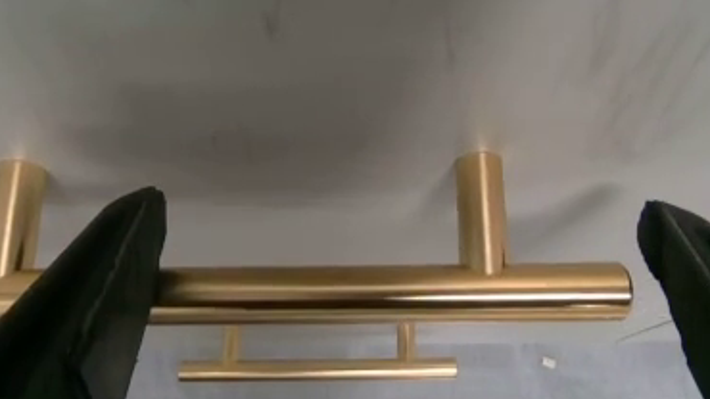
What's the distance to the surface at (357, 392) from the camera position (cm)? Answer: It's about 48 cm away.
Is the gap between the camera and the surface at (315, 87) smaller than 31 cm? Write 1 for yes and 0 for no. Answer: 1
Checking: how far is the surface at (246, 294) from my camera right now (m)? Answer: Looks like 0.13 m.
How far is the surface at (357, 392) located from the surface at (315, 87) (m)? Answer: Somewhere around 0.39 m.
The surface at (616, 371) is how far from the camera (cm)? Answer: About 47 cm.
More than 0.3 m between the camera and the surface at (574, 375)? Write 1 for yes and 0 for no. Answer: 1
